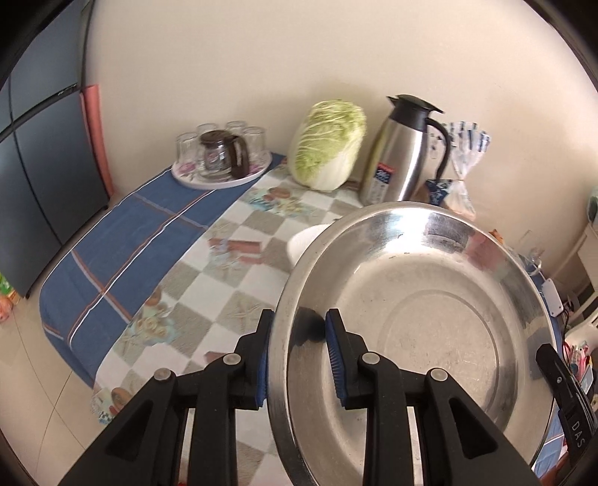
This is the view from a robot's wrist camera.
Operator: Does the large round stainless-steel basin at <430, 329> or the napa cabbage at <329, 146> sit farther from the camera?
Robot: The napa cabbage.
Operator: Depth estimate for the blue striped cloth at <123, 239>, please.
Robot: 35.6 cm.
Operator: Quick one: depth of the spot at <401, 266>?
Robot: 15.7 cm.
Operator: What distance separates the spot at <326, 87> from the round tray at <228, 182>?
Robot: 34.4 cm.
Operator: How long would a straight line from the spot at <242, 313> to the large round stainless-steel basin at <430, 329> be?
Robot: 23.7 cm.
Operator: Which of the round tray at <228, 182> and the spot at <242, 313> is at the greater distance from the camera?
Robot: The round tray at <228, 182>.
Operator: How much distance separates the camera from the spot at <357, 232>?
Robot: 14.1 cm.
